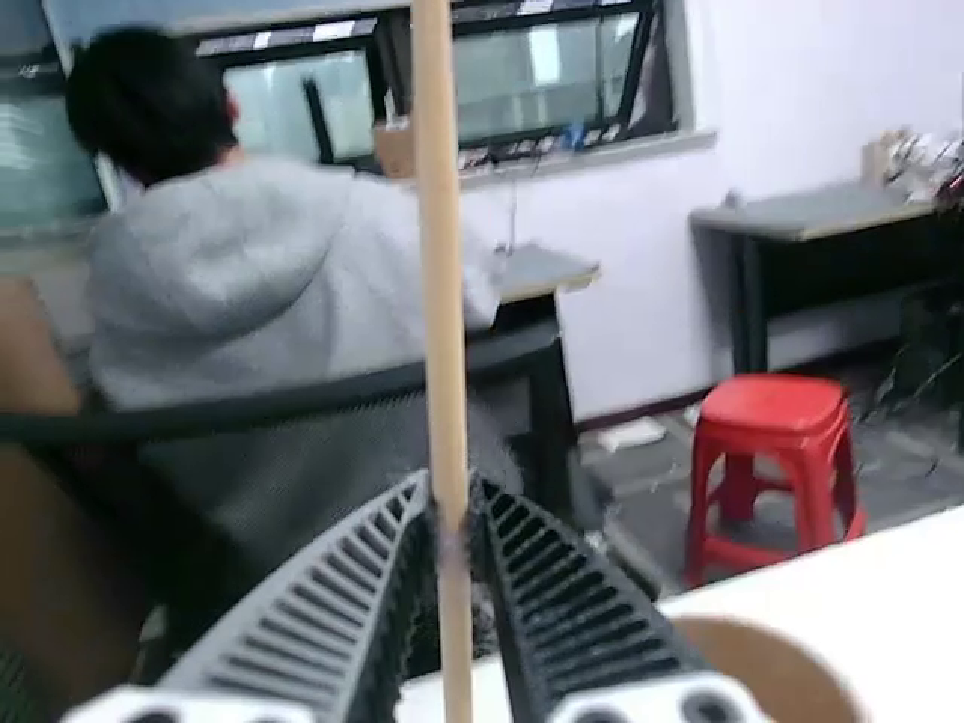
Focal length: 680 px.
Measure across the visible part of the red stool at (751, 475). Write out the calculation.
Real size ≈ 37.0 cm
Endpoints: (691, 484), (851, 461)
Size in the image = √((851 − 691)² + (484 − 461)²) = 162 px
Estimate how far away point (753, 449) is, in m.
1.361
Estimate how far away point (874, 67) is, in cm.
222.7
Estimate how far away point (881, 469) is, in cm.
186.2
